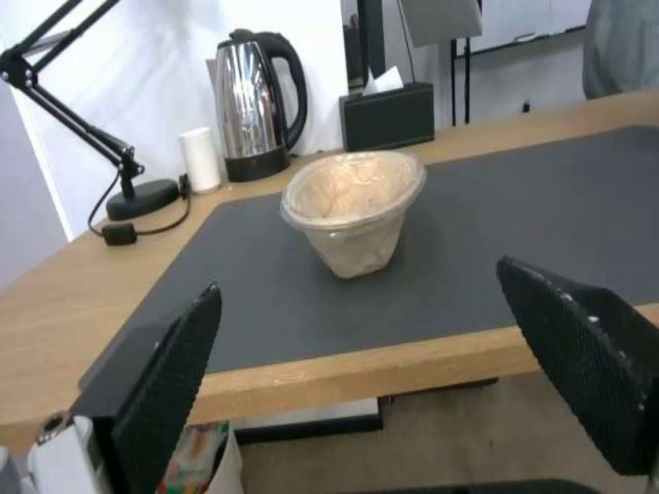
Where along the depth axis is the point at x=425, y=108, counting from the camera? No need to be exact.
About 723 millimeters.
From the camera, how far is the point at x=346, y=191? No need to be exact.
About 411 millimeters.
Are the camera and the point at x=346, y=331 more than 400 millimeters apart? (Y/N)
N.
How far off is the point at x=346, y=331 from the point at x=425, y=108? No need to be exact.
About 576 millimeters.
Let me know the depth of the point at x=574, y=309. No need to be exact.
About 85 millimeters.
